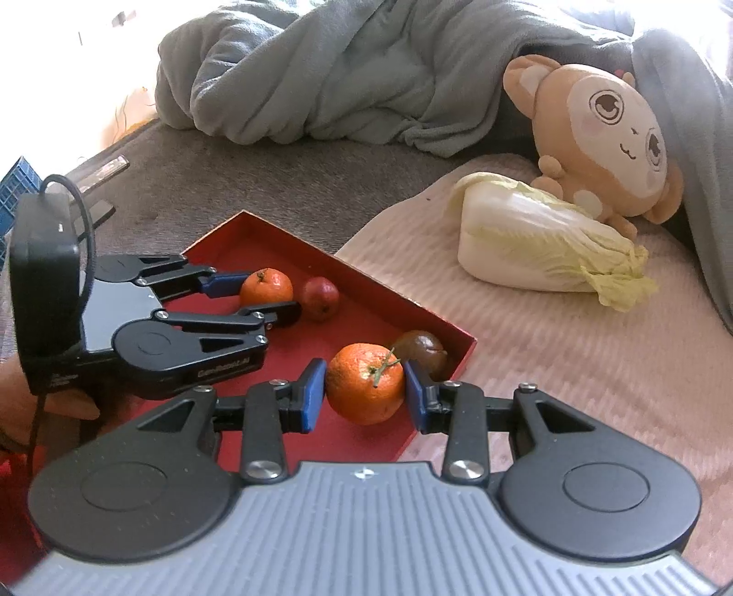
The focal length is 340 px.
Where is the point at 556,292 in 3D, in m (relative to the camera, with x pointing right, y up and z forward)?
(0.160, -0.004, 0.259)

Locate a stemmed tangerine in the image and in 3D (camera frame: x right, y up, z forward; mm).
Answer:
(364, 389), at (-1, -39, 130)

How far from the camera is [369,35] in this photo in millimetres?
375

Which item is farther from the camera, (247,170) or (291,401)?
(247,170)

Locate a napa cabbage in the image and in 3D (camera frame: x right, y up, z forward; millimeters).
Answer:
[541,239], at (129, 36, 229)

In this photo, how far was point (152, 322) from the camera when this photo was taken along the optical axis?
0.522 feet

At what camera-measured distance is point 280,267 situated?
0.29m

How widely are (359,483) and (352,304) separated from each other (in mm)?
210

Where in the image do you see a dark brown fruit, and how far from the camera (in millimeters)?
[421, 350], 201 millimeters

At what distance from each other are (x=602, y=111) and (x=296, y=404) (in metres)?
0.34

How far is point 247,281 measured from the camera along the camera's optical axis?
0.815 feet

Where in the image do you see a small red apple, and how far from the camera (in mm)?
(320, 295), 245 mm

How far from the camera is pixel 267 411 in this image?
0.08 m

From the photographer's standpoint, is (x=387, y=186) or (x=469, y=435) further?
(x=387, y=186)

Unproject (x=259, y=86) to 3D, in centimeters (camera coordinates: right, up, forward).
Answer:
(-13.2, 24.8, 35.7)

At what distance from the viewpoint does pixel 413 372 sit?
0.13 m

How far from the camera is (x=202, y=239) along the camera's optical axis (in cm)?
28.2

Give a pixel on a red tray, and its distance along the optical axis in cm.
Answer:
(358, 277), 24.8 cm

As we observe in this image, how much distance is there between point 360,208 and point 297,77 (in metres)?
0.19

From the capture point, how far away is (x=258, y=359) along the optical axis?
182mm

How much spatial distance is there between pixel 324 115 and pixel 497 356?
14.09 inches

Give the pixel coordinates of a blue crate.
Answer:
(14,192)

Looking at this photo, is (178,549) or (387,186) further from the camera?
(387,186)
